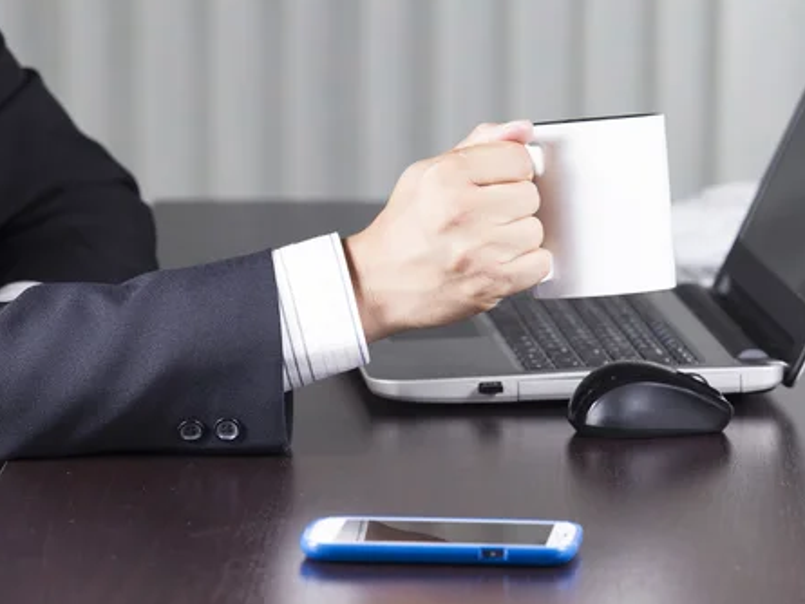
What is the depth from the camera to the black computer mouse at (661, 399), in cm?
184.7
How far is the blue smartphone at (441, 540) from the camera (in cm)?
164.8
